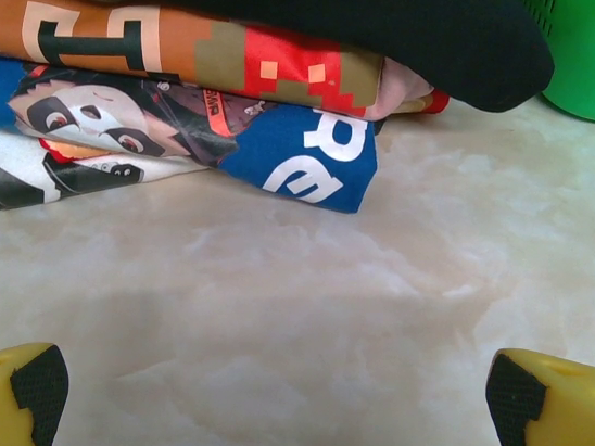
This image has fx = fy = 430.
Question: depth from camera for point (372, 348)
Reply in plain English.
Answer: The depth of point (372, 348) is 16.8 centimeters.

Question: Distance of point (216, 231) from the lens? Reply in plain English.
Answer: The depth of point (216, 231) is 20.5 centimeters.

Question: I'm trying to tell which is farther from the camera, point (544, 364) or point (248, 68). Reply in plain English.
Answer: As for point (544, 364) and point (248, 68), the farther away is point (248, 68).

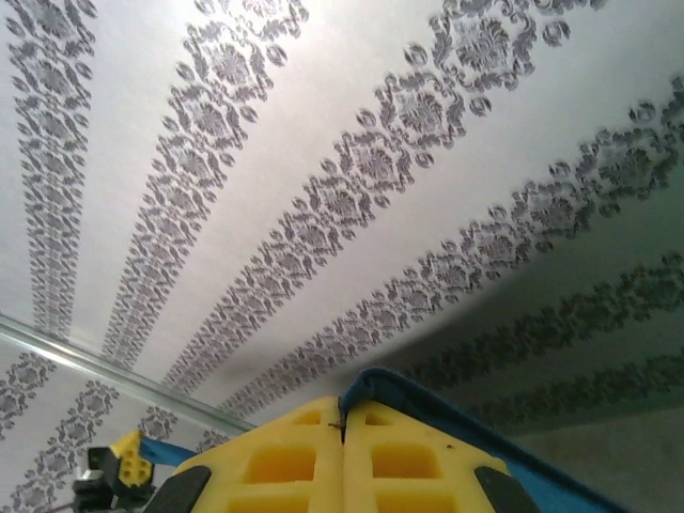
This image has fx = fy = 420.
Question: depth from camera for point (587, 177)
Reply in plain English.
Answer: The depth of point (587, 177) is 30.7 centimeters.

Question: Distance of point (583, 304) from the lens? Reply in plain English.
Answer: The depth of point (583, 304) is 40.9 centimeters.

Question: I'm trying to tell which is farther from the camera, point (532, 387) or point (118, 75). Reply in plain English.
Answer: As for point (532, 387) and point (118, 75), the farther away is point (532, 387).

